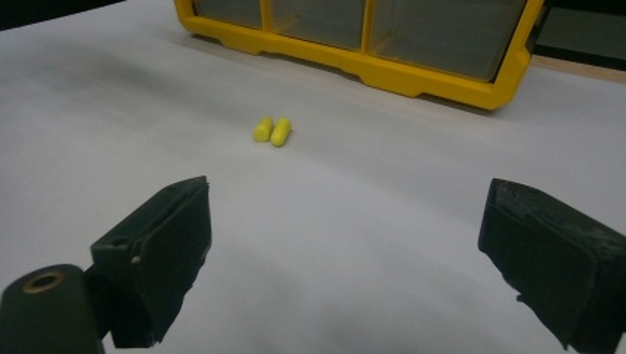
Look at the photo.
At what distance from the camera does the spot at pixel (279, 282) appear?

Approximately 16.5 cm.

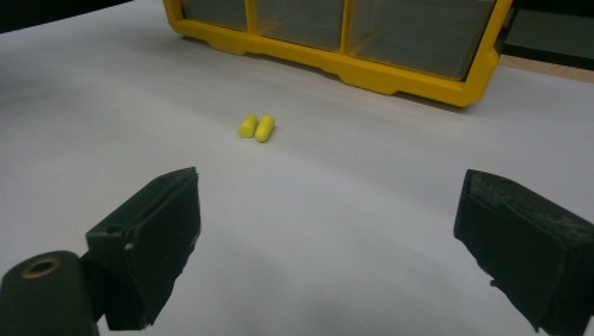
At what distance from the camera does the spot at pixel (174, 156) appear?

Approximately 23.8 cm.

